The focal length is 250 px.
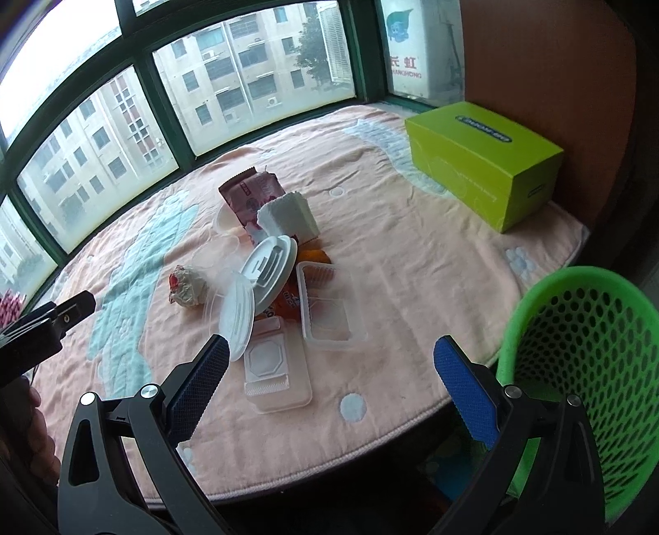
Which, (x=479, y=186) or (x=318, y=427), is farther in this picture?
(x=479, y=186)

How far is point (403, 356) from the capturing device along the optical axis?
0.674 feet

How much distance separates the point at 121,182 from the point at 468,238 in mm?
888

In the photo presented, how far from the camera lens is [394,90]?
69.6 centimetres

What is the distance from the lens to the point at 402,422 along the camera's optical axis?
16.8cm

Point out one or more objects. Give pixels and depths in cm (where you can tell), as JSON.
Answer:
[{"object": "orange wrapper", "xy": [288, 303], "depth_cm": 24.7}, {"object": "green mesh basket", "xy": [577, 350]}]

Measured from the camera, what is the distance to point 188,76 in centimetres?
46.5

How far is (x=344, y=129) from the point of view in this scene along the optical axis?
1.860 ft

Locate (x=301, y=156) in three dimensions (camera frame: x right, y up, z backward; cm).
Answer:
(-6.5, 23.4, -50.4)

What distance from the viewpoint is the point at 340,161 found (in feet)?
1.446

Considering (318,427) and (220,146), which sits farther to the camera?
(220,146)

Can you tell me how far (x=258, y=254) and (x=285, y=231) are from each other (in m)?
0.043

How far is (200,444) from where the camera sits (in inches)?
6.93

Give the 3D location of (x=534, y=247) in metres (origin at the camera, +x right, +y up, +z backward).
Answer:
(0.252, 0.022, -0.241)

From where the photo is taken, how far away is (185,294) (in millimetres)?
266

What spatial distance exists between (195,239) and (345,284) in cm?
27.7

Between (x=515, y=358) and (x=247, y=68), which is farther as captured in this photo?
(x=247, y=68)

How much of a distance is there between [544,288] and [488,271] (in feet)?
0.228
